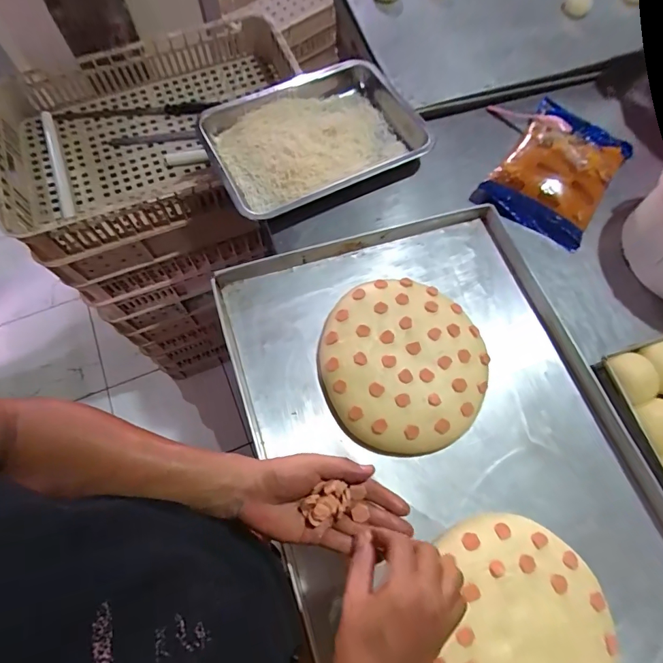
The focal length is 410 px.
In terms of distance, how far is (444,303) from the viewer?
0.58 metres

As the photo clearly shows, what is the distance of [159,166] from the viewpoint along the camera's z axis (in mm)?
880

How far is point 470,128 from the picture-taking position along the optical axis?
78.0 centimetres

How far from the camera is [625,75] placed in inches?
31.03

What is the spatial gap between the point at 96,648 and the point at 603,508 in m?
0.55

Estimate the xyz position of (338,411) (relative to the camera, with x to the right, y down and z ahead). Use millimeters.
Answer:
(9, 103, 529)

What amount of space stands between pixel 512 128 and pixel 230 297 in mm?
616

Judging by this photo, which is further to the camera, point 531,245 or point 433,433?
point 531,245

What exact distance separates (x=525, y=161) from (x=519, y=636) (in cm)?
65.5

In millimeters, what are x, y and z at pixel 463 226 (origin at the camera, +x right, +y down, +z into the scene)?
(214, -171, 670)

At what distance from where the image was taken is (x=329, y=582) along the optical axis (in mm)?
471

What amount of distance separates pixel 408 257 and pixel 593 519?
424mm

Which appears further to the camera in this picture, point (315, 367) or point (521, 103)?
point (521, 103)

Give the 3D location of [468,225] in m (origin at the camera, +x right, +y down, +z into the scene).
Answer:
(0.223, -0.172, 0.670)

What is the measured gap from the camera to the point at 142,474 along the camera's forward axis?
38.2cm

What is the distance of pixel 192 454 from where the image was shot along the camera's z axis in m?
0.41

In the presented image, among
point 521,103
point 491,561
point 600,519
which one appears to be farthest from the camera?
point 521,103

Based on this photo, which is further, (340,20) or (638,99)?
(340,20)

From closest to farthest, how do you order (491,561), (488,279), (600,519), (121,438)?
(121,438) < (491,561) < (600,519) < (488,279)

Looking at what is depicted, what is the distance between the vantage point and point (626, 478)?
52.1cm

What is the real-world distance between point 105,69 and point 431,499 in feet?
3.69

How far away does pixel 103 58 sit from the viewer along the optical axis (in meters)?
0.92

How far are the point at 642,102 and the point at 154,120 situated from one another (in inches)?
40.12
